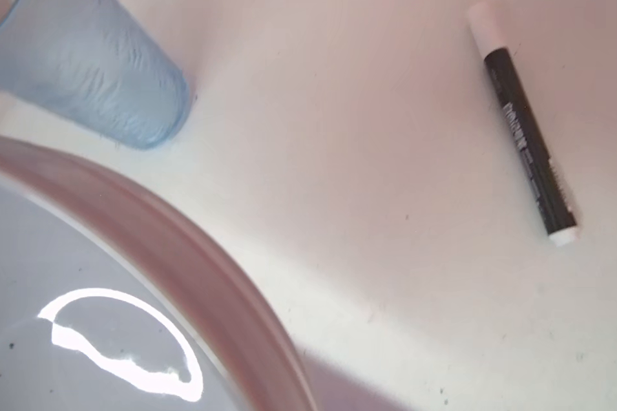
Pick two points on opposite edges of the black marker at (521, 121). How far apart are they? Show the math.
Physical size ≈ 14.3 cm
Edge pixels: (478, 5), (566, 241)
Size in pixels = √((566 - 478)² + (241 - 5)²) = 252 px
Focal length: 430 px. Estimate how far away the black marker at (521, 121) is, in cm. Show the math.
Depth = focal length · physical size / size in pixels = 430 · 14.3 / 252 = 24.4 cm
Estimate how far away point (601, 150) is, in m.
0.248
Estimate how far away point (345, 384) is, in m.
0.261
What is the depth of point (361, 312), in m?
0.266
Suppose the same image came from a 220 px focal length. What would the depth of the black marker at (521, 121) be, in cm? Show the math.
Depth = focal length · physical size / size in pixels = 220 · 14.3 / 252 = 12.5 cm
